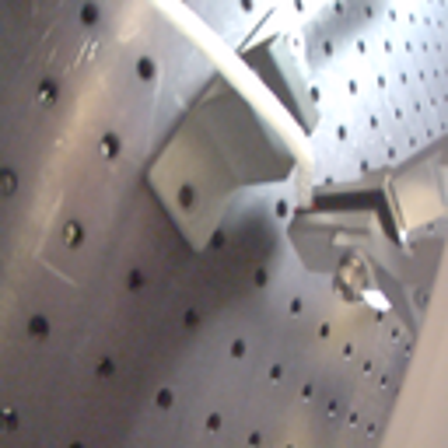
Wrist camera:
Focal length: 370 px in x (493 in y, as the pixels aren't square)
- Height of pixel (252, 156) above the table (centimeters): 1.9
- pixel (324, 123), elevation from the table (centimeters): 0.0
